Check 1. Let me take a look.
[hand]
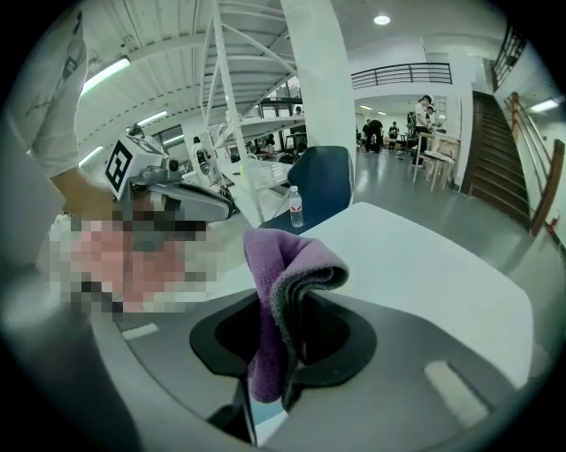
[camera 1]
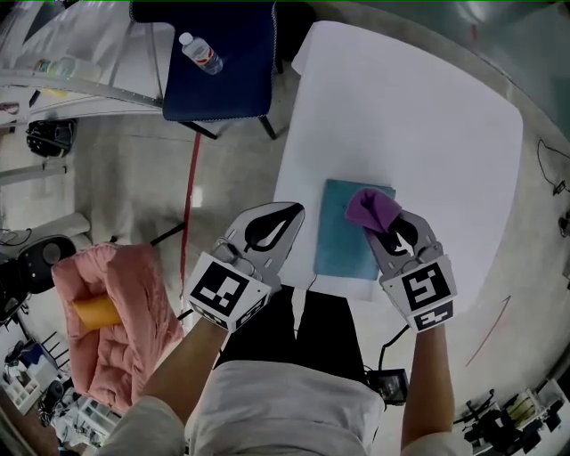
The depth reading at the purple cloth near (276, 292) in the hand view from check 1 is three inches.
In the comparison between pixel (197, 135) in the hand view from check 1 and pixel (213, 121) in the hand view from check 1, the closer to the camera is pixel (213, 121) in the hand view from check 1.
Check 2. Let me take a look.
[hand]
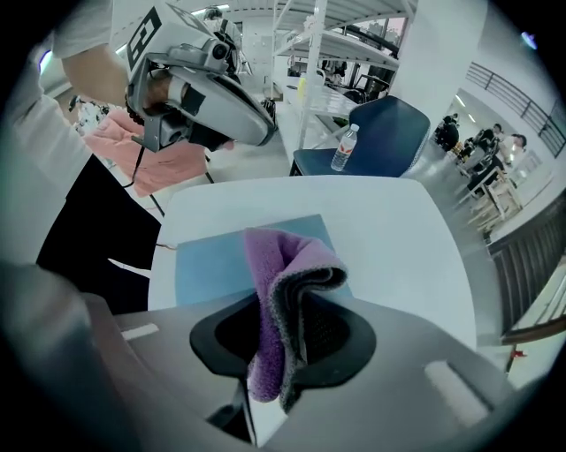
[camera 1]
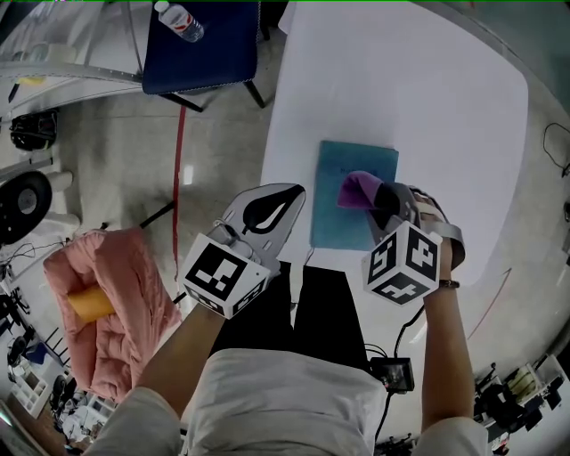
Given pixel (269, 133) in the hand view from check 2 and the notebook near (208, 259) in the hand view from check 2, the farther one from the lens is the notebook near (208, 259) in the hand view from check 2.
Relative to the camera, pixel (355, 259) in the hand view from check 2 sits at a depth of seven inches.
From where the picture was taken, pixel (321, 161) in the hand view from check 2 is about twenty-five inches away.
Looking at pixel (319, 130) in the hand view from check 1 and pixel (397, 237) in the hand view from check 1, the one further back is pixel (319, 130) in the hand view from check 1.
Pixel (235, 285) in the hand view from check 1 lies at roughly nine inches from the camera.
